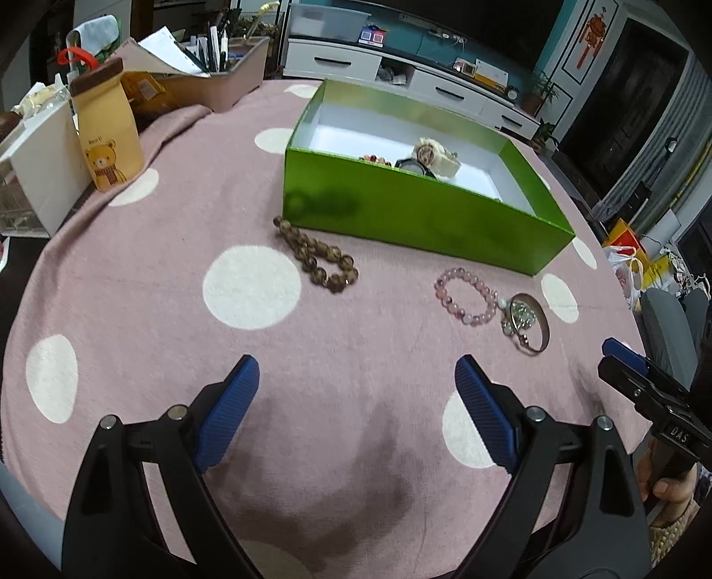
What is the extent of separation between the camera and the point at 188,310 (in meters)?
0.160

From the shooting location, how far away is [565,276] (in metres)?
0.287

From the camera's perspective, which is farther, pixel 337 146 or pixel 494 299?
pixel 337 146

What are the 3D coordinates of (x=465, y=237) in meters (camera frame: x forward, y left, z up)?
(0.222, -0.095, 0.039)

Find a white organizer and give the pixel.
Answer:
(42,173)

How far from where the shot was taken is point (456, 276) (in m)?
0.231

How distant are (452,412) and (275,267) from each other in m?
0.164

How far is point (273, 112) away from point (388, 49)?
172.3cm

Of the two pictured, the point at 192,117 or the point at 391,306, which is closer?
the point at 391,306

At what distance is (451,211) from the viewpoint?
197 millimetres

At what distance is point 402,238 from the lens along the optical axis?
22.7 cm

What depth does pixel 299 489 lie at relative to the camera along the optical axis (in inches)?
4.68

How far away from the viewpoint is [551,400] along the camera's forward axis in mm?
184

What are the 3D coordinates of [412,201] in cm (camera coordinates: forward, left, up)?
(19.4, -4.1, 5.9)

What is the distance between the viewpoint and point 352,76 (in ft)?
4.621

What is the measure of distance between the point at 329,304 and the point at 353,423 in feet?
0.269

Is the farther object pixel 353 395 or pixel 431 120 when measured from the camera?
pixel 431 120

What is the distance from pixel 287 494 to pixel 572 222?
585 millimetres
